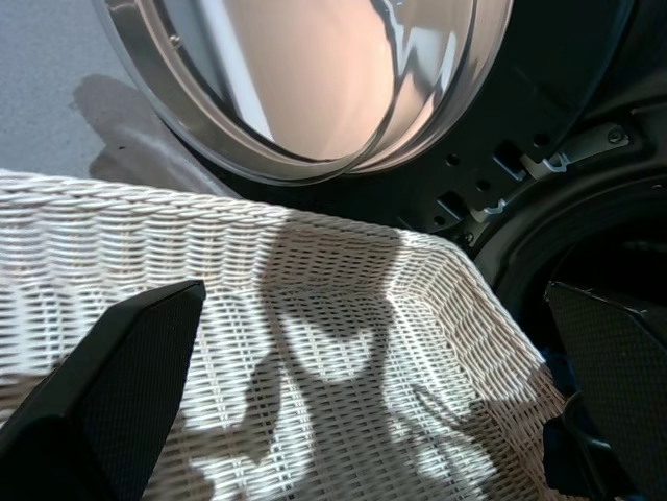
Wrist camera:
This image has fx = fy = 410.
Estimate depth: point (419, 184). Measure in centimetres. I'd say 33.7cm.
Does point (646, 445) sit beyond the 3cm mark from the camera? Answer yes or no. yes
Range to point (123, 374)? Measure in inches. I'd estimate 3.0in.
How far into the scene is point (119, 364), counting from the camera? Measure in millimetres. That's 76mm.
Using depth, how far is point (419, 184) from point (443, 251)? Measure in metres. Roughly 0.059m in a straight line.
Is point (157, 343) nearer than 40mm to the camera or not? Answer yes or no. no
